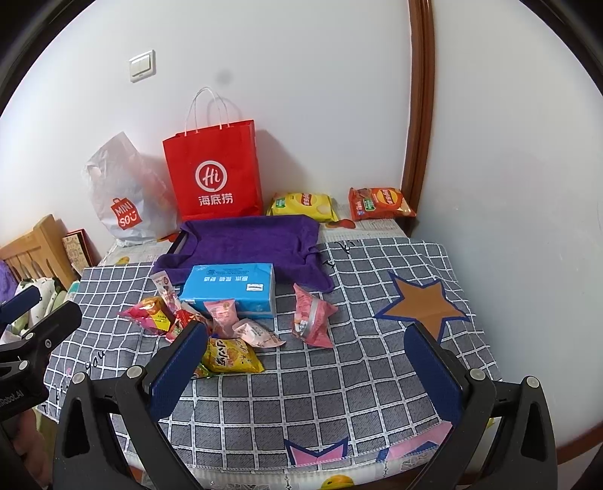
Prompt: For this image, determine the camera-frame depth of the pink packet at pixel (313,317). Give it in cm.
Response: 32.6 centimeters

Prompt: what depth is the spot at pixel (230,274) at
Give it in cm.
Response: 37.4 centimeters

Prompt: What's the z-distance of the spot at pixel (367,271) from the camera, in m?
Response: 0.464 meters

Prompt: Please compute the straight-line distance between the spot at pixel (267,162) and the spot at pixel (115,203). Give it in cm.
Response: 45.5 centimeters

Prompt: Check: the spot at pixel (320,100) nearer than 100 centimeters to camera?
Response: yes

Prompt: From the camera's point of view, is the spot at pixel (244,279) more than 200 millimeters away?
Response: yes

